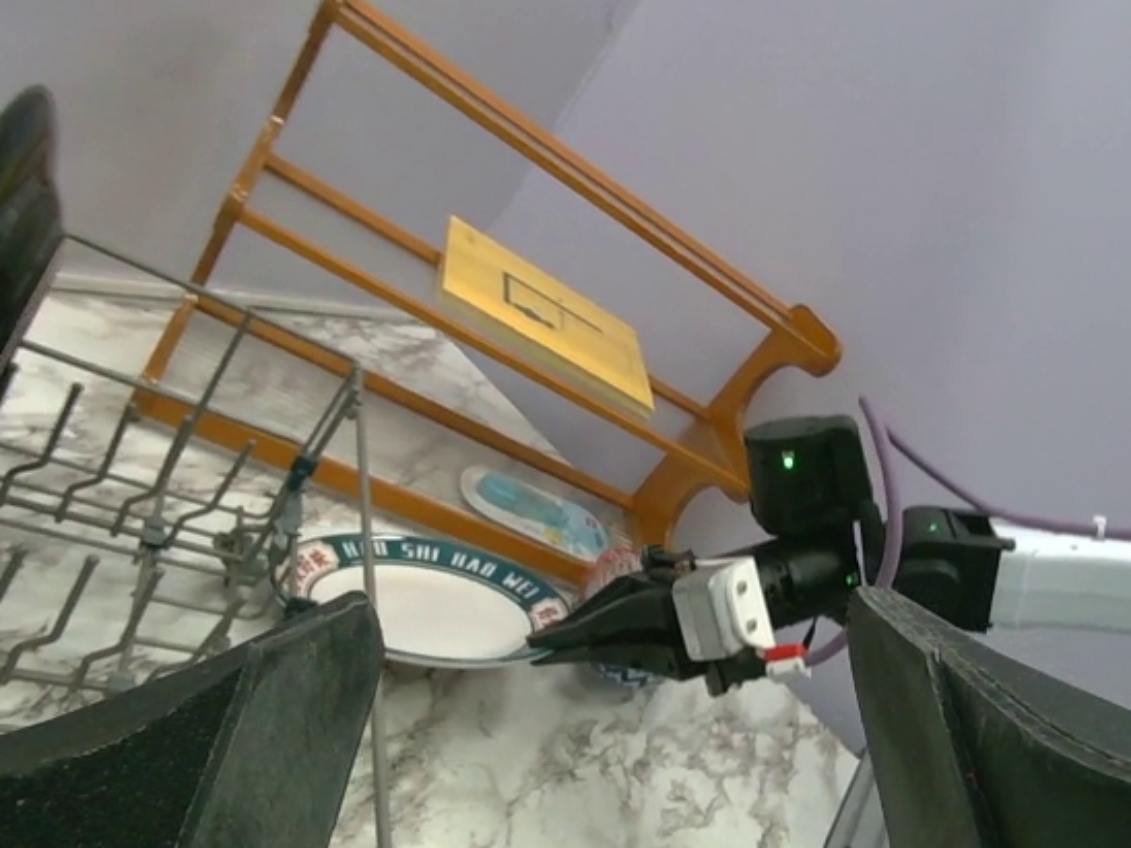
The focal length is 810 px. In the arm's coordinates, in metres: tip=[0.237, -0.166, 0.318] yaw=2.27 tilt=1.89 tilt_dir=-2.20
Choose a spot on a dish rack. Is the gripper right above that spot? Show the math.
Dish rack: at (141, 541)
Where the gripper would land: below the picture
Offset right in the picture ≈ -0.139 m
Offset up in the picture ≈ 0.257 m
Picture right, in the arm's axes = (cos(yaw), sin(yaw)) = (cos(2.27), sin(2.27)) = (-0.644, 0.765)
Picture up, in the arm's axes = (-sin(yaw), cos(yaw)) = (-0.765, -0.644)
Move = offset right × picture right + offset up × picture up = -0.139 × (-0.644, 0.765) + 0.257 × (-0.765, -0.644) = (-0.107, -0.272) m
Goal = tip + move = (0.237, -0.166) + (-0.107, -0.272) = (0.130, -0.438) m
Length of the move = √((-0.107)² + (-0.272)²) = 0.292 m
Lined up (within 0.02 m)? 0.292 ≥ 0.02, so no
